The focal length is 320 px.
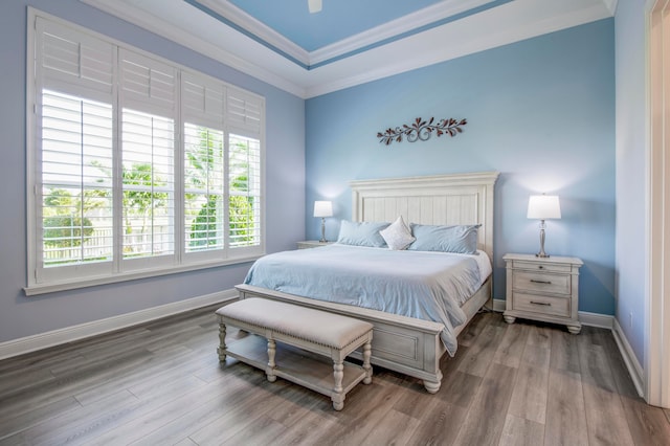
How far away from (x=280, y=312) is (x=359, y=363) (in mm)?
776

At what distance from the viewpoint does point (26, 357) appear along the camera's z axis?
103 inches

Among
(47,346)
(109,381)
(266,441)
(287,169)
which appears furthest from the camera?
(287,169)

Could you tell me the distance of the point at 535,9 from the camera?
3.35 meters

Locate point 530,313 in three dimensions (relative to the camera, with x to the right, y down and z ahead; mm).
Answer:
(2038, 945, 3324)

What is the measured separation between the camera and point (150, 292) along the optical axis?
354 cm

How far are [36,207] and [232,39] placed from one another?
9.06 ft

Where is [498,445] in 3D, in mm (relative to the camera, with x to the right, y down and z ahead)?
(843, 1144, 1638)

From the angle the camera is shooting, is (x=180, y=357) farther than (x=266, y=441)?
Yes

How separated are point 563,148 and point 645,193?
5.33ft

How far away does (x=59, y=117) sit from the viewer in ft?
9.32

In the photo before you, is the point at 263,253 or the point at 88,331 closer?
the point at 88,331

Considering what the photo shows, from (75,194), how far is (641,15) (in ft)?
15.5

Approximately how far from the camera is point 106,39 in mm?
3125

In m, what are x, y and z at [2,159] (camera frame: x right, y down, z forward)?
(-2.70, -0.52, 2.59)

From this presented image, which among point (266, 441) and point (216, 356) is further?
point (216, 356)

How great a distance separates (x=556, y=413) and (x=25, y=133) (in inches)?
175

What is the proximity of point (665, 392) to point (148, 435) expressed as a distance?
118 inches

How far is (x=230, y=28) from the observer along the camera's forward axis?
145 inches

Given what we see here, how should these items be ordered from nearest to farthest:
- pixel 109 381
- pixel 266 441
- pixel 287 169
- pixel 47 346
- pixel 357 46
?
pixel 266 441 → pixel 109 381 → pixel 47 346 → pixel 357 46 → pixel 287 169

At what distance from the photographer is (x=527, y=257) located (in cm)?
342

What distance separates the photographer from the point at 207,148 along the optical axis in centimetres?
408

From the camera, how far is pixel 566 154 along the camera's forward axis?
3496 millimetres
